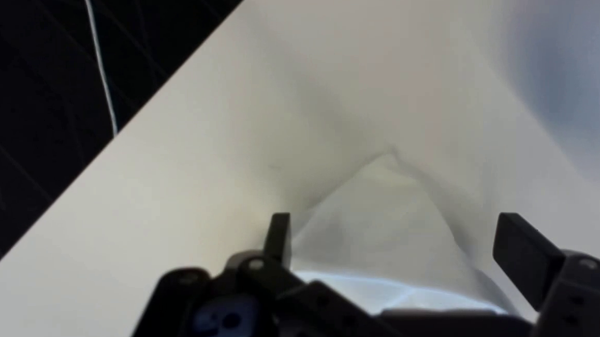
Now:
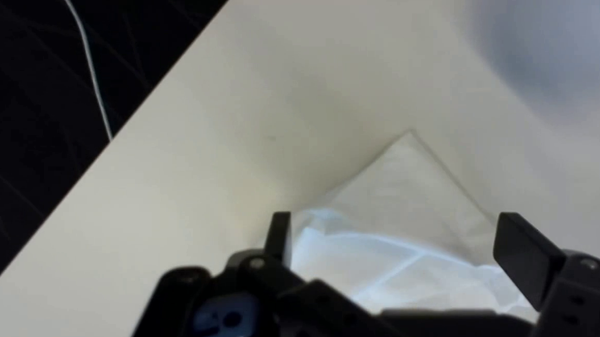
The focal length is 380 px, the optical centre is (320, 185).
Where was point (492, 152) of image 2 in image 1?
[519, 198]
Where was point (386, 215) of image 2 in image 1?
[397, 258]
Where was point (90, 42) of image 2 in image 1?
[96, 14]
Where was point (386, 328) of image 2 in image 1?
on the gripper
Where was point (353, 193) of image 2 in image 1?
[361, 232]
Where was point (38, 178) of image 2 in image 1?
[38, 151]
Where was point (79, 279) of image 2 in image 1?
[58, 303]
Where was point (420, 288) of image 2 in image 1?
hidden
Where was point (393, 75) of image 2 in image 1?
[416, 105]
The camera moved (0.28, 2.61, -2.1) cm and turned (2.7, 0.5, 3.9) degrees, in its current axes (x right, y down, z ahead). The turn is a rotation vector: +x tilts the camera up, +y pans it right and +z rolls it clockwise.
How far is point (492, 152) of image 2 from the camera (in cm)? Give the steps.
Match in image 1: (519, 198)
Lens distortion: small
Corrected for the turn = (519, 198) rotated by (-2.7, -0.5, -3.9) degrees = (516, 202)
Disparity in y = 202 - 152 = 50 px
Pixels from centre = 202 - 185 = 17 px
Depth = (focal length * move down - pixels from centre * move ahead) / disparity = (380 * 2.61 - 17 * (-2.1)) / 50 = (991.8 - (-35.7)) / 50 = 1027.5 / 50 = 20.6 cm
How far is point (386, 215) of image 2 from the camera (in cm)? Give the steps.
Match in image 1: (397, 258)
Lens distortion: small
Corrected for the turn = (397, 258) rotated by (-2.7, -0.5, -3.9) degrees = (400, 271)
Disparity in y = 271 - 215 = 56 px
Pixels from centre = 271 - 185 = 86 px
Depth = (focal length * move down - pixels from centre * move ahead) / disparity = (380 * 2.61 - 86 * (-2.1)) / 56 = (991.8 - (-180.6)) / 56 = 1172.4 / 56 = 20.9 cm
